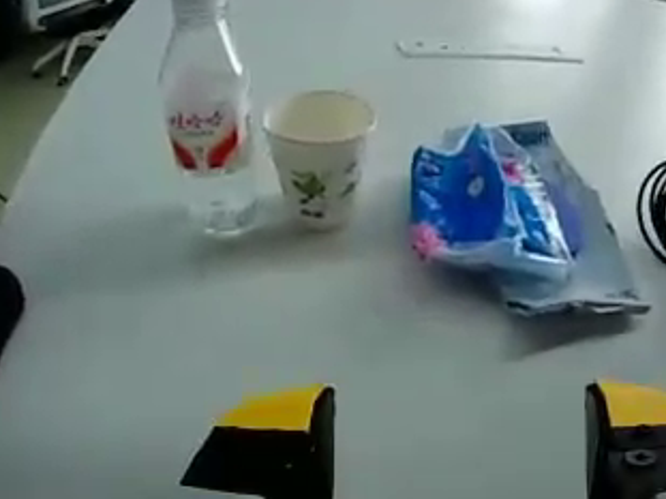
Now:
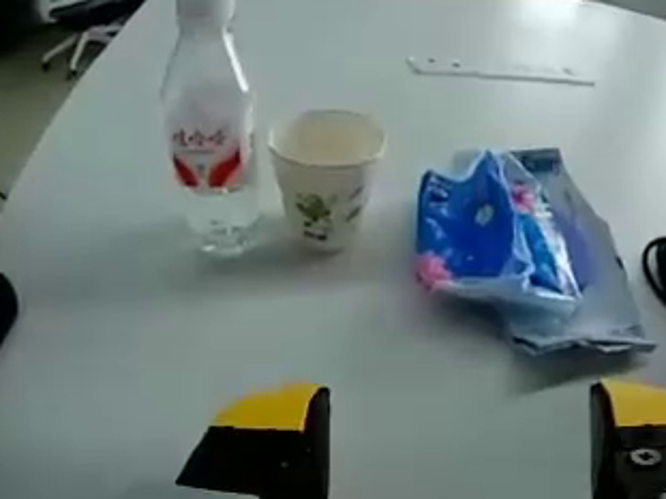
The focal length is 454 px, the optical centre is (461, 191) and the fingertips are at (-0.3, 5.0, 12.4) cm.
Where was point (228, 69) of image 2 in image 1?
[222, 53]
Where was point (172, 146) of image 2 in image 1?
[170, 129]
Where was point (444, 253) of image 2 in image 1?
[437, 223]
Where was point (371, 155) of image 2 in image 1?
[363, 130]
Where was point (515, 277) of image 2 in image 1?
[506, 241]
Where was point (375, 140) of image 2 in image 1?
[366, 116]
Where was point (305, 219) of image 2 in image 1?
[301, 196]
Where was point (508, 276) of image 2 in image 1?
[500, 240]
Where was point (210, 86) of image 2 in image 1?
[206, 70]
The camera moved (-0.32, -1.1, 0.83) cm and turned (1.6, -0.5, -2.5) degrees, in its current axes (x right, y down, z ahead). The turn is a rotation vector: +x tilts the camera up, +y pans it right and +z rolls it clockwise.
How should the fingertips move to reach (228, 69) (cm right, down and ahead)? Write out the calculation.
Match in image 1: (222, 53)
Lens distortion: too large to triangulate
Depth ≈ 21.0 cm
Right of the camera ≈ -12.3 cm
Down from the camera ≈ -6.4 cm
Offset = (right, down, depth) − fingertips = (-12.3, -6.4, 21.0) − (-0.3, 5.0, 12.4) = (-12.0, -11.4, 8.6) cm
Would closing now pinch that exact spot? no
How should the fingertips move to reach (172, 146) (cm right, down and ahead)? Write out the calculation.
Match in image 1: (170, 129)
Lens distortion: too large to triangulate
Depth ≈ 21.8 cm
Right of the camera ≈ -16.3 cm
Down from the camera ≈ -2.5 cm
Offset = (right, down, depth) − fingertips = (-16.3, -2.5, 21.8) − (-0.3, 5.0, 12.4) = (-16.0, -7.5, 9.4) cm
Would closing now pinch that exact spot? no
